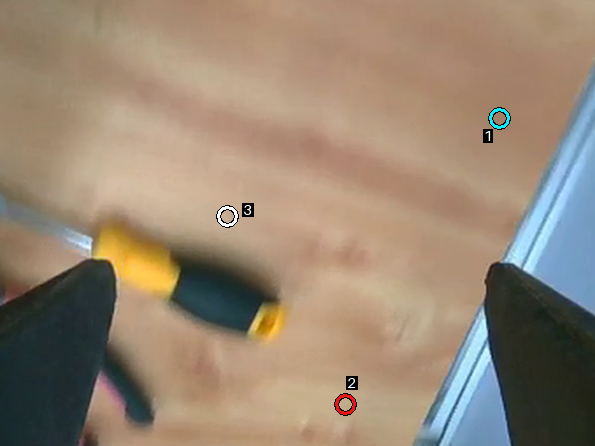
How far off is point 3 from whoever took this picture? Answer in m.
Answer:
0.367
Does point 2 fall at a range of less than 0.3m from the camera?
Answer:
No
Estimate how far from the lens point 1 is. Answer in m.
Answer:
0.390
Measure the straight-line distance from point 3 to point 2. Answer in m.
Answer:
0.152
